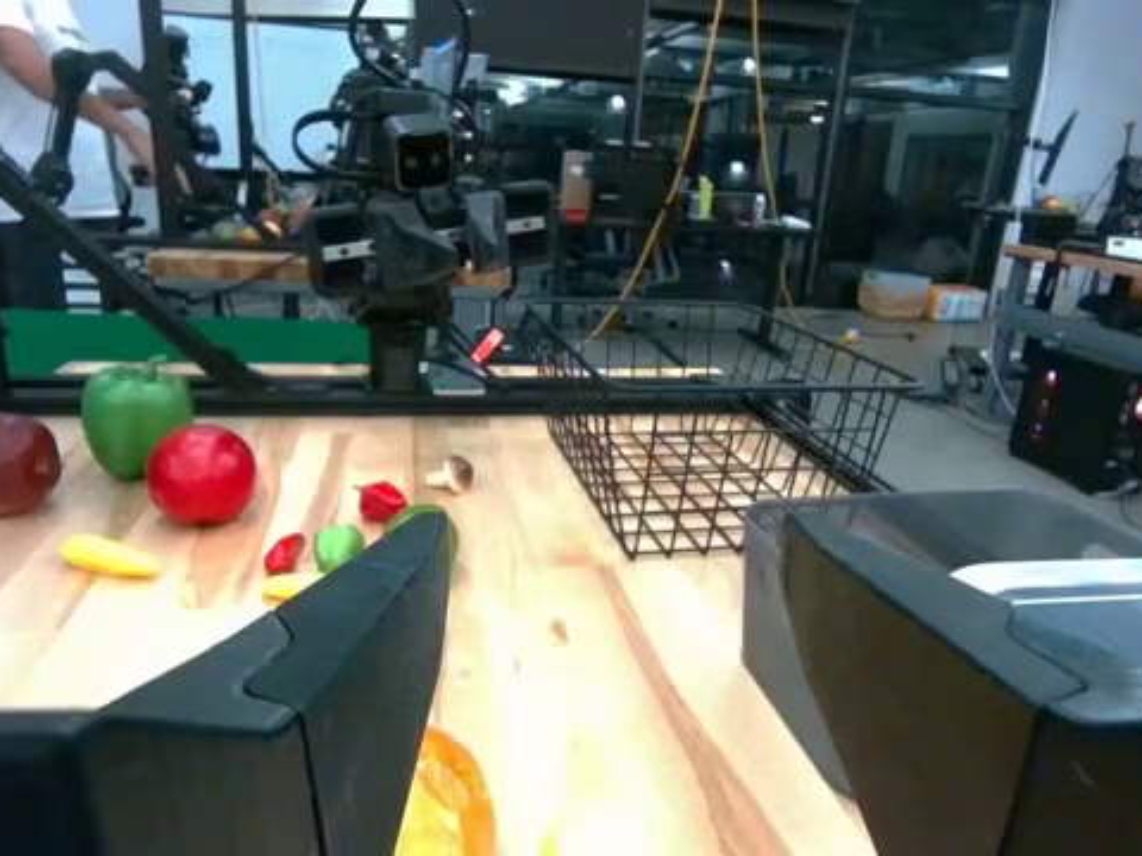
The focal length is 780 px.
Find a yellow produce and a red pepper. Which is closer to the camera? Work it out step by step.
Yellow produce: at (103, 557), depth ≈ 44.6 cm
Red pepper: at (384, 500), depth ≈ 52.6 cm
Depths: 44.6 < 52.6
Closer to the camera: yellow produce
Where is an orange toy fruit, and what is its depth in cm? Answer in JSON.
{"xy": [448, 819], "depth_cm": 29.7}
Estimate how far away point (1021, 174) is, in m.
4.313
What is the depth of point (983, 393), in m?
3.954
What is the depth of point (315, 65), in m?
3.546
